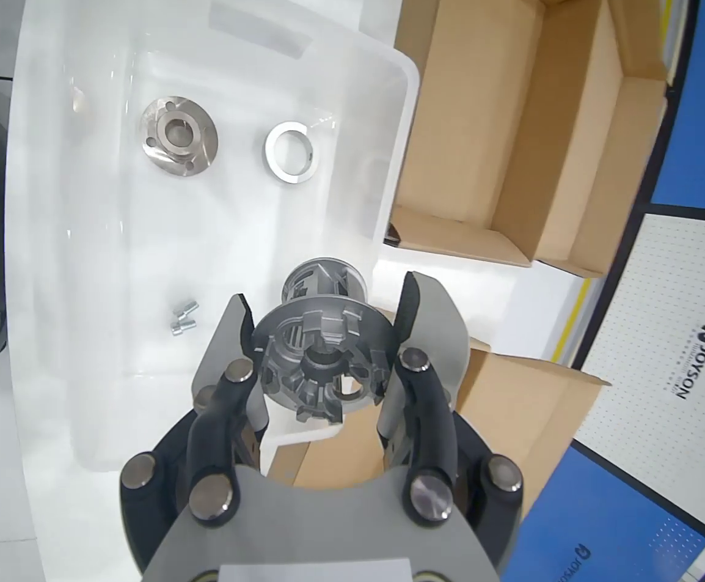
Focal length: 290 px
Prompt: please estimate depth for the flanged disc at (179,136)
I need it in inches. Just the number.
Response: 8.5

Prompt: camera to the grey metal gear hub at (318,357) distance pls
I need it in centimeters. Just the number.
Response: 11.1

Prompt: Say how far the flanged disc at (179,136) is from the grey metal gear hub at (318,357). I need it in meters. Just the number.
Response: 0.222

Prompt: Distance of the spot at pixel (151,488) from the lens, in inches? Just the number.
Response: 2.5

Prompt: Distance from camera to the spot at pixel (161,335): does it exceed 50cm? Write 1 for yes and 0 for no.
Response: 0

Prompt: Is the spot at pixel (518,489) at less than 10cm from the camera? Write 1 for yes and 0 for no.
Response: 1

